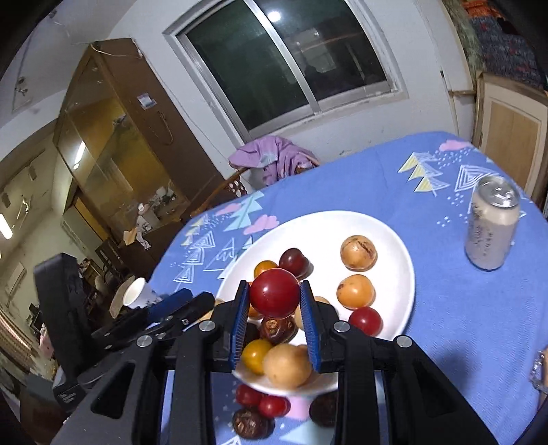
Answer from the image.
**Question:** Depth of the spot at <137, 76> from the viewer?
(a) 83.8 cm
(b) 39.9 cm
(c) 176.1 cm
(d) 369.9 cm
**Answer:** (a) 83.8 cm

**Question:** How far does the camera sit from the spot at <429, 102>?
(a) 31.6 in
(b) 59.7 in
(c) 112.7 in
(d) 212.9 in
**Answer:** (a) 31.6 in

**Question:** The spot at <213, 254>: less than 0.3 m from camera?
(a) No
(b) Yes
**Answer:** (a) No

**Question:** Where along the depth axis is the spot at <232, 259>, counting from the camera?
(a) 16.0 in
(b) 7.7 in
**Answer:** (a) 16.0 in

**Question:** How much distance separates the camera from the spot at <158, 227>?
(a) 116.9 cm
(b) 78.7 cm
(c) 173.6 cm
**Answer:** (a) 116.9 cm

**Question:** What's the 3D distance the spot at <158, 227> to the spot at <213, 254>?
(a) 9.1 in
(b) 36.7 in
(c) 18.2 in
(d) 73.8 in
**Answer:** (b) 36.7 in

